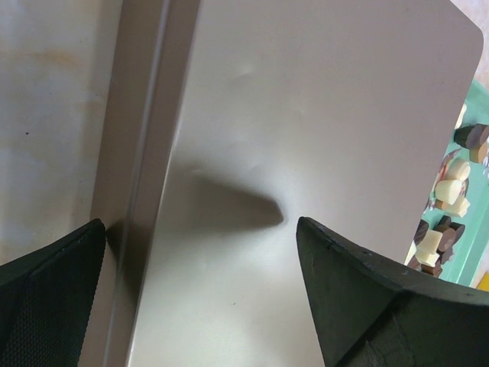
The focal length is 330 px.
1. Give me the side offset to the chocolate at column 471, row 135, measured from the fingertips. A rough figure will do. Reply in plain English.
Roughly 0.31 m to the right for the chocolate at column 471, row 135.
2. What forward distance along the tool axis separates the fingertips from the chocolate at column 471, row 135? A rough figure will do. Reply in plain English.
Looks like 0.21 m.
